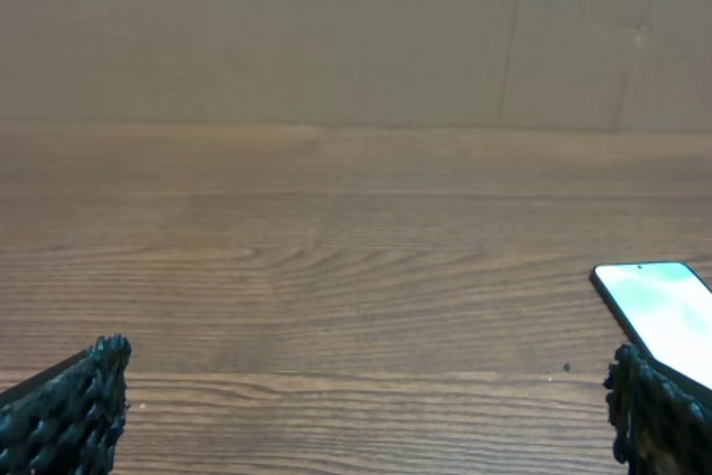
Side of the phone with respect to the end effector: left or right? right
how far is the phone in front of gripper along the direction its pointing 19.4cm
